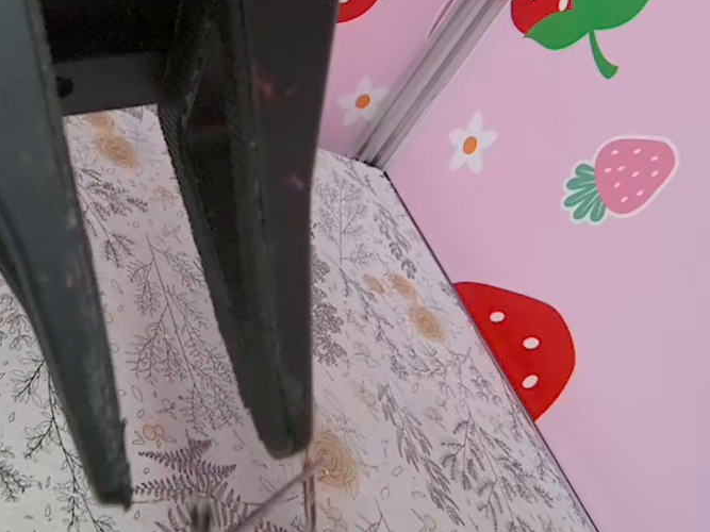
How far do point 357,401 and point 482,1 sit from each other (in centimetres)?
46.1

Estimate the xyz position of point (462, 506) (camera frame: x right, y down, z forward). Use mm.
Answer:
(65, 151, 514)

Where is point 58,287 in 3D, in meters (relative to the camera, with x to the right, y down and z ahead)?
(-0.037, 0.003, 0.083)

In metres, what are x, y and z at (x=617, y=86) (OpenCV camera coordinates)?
(0.222, -0.151, 0.692)

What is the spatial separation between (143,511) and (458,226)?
20.12 inches

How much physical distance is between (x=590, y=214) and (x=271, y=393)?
2.064ft

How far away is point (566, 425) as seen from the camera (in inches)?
26.25

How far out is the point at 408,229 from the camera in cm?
77.3

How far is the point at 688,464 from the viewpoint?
1.949 ft

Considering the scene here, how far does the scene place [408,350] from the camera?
608mm

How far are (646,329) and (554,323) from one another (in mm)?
81

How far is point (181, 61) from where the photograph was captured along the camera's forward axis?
12.6 centimetres

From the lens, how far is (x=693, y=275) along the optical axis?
2.031ft

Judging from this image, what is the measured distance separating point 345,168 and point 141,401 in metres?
0.437

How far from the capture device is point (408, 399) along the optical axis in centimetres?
56.1

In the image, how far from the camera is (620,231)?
0.667 metres

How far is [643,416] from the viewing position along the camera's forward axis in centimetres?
62.4
